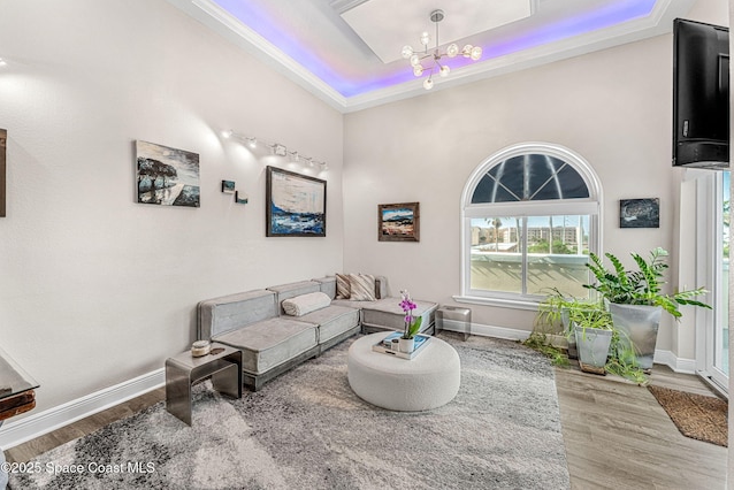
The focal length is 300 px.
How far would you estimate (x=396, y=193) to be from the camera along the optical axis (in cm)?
480

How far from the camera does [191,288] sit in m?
3.00

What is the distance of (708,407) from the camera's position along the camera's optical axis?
2.39 m

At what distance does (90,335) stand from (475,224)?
4.35 m

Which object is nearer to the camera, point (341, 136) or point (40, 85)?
point (40, 85)

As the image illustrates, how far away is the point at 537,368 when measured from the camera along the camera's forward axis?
3090mm

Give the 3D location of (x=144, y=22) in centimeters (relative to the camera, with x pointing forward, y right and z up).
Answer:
(262, -196, 197)

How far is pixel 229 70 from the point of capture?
3.37 meters

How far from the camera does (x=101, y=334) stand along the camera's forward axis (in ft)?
7.88

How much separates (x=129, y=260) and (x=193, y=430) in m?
1.50

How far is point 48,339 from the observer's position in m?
2.15

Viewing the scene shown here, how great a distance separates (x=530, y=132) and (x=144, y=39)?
427 cm

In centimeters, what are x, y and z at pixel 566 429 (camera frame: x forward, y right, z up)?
(215, 144, -133)

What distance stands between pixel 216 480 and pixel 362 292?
2978mm

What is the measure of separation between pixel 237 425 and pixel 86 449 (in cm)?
89

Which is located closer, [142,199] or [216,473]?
[216,473]

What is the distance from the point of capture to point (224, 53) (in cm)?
331

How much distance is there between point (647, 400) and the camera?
2.51m

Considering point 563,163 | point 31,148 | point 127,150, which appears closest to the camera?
point 31,148

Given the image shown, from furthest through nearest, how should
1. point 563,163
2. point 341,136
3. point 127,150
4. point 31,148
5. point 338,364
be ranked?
point 341,136 > point 563,163 > point 338,364 > point 127,150 > point 31,148

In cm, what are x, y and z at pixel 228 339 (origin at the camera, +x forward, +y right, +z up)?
(279, -130, -89)

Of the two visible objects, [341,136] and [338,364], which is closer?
[338,364]

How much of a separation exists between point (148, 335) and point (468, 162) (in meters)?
4.23
